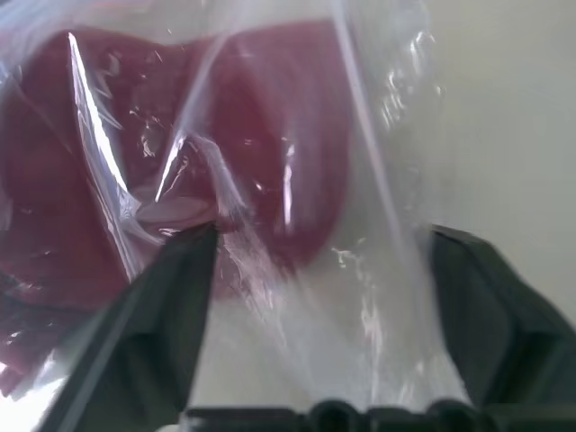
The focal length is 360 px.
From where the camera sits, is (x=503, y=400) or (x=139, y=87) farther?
(x=139, y=87)

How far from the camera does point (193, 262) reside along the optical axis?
8.0 centimetres

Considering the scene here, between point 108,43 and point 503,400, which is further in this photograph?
point 108,43

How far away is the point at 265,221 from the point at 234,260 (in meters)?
0.015

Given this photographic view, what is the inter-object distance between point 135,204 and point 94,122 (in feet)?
0.086

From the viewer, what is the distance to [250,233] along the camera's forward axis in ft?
0.337

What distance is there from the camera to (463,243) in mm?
85

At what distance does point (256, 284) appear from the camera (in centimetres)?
10.5

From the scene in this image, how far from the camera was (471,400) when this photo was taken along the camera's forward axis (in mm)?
77

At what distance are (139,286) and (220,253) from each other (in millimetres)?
39

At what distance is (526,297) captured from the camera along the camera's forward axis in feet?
0.222

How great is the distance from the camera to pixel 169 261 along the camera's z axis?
73 millimetres

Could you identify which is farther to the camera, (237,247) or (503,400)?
(237,247)

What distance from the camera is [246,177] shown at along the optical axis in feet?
0.326

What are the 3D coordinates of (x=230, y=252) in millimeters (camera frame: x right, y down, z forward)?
(-16, 10, 105)

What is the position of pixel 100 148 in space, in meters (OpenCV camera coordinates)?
(-0.053, -0.020, 0.101)

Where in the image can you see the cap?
[269,171]

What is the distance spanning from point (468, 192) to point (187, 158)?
8.7 cm
